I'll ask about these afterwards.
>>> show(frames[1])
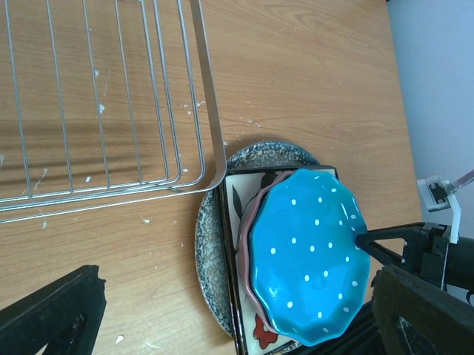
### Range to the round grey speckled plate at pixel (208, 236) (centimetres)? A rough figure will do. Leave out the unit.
33

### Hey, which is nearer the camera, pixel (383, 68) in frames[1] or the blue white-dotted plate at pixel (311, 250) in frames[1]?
blue white-dotted plate at pixel (311, 250) in frames[1]

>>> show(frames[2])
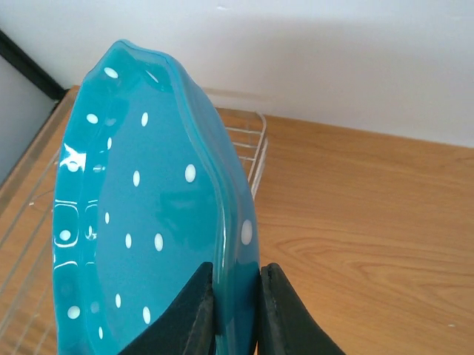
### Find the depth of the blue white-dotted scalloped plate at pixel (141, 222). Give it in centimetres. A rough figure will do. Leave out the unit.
15

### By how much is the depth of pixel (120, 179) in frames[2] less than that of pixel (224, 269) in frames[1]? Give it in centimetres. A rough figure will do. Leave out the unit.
17

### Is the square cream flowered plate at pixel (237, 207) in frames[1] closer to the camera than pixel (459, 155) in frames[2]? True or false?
true

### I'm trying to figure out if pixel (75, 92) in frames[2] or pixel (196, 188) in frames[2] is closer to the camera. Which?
pixel (196, 188) in frames[2]

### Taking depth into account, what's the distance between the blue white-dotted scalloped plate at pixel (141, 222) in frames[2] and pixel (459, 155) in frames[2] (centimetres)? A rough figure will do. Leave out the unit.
42

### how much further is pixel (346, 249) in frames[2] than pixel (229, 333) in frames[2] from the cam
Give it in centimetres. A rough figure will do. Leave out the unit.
29

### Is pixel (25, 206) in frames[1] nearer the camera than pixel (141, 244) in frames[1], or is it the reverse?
pixel (25, 206) in frames[1]

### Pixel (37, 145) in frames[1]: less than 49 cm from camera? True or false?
true

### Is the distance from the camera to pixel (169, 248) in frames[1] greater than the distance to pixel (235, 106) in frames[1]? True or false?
false

